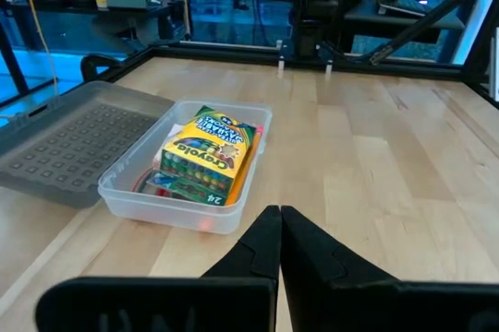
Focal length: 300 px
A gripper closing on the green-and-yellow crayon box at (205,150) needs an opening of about 0.074 m.
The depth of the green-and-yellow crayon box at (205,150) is 0.290 m.
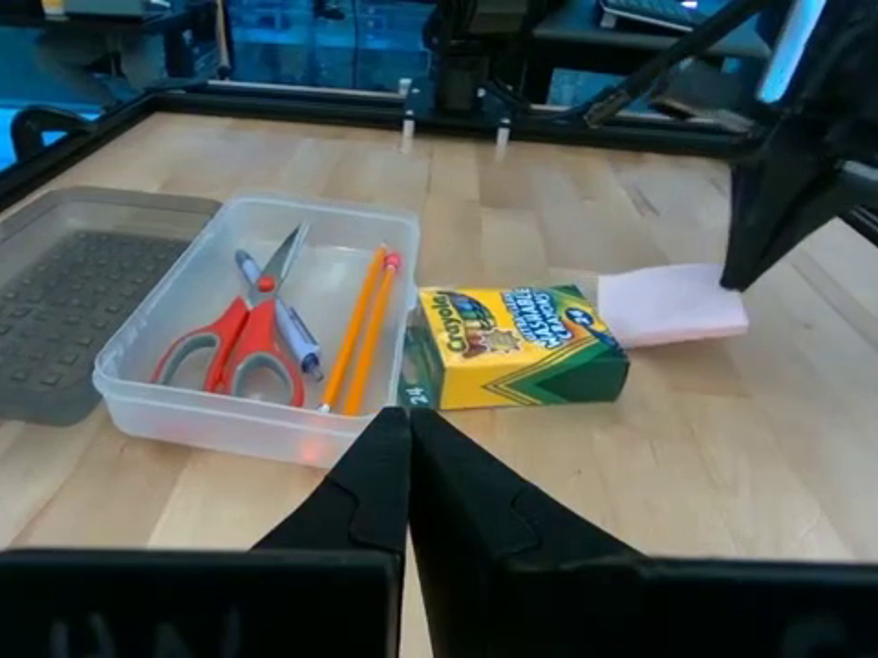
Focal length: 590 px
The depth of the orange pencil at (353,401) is 0.289 m.
